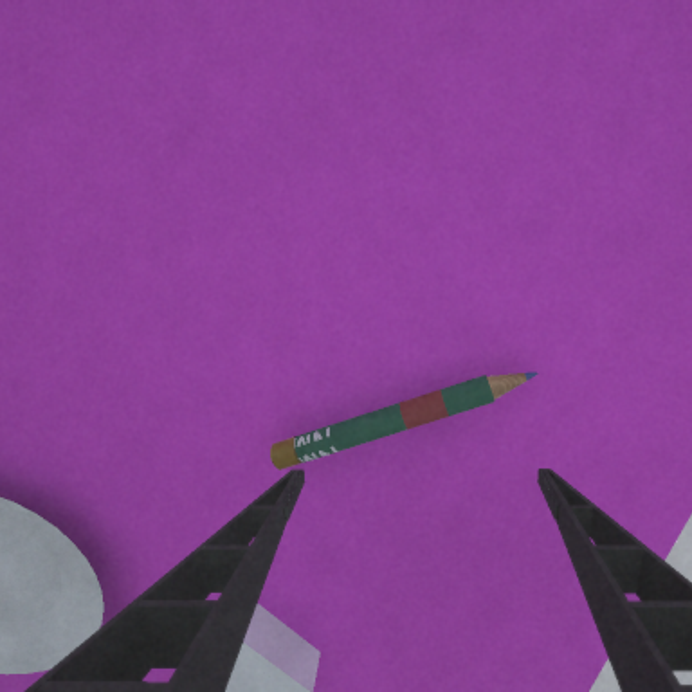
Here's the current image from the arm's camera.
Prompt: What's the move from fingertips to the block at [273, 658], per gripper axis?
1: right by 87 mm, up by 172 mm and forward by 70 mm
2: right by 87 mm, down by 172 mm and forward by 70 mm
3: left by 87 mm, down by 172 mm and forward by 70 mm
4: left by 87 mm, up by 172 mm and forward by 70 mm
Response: 3

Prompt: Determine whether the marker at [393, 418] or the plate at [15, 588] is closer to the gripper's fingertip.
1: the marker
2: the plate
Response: 1

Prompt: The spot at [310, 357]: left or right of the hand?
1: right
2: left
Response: 2

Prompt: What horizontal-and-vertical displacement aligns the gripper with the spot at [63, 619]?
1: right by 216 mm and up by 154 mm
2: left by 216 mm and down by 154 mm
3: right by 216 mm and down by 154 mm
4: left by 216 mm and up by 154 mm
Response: 2

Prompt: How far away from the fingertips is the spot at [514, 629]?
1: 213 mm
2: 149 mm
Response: 1

